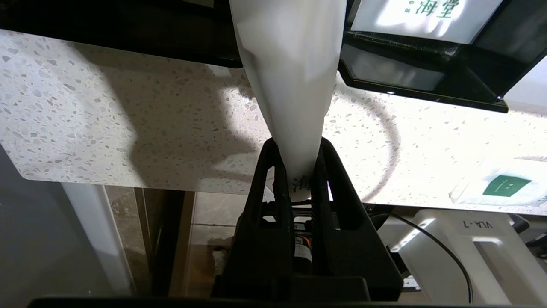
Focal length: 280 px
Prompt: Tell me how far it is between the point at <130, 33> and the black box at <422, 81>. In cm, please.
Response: About 12.3 centimetres.

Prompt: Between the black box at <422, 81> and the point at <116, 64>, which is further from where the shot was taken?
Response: Probably the point at <116, 64>.

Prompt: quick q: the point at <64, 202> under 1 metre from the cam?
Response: Yep.

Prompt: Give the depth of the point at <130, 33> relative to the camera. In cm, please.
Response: 9.7 centimetres or so.

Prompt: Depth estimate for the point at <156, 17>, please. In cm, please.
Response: 10.9 centimetres from the camera.

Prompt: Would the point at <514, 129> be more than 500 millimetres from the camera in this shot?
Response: Nope.

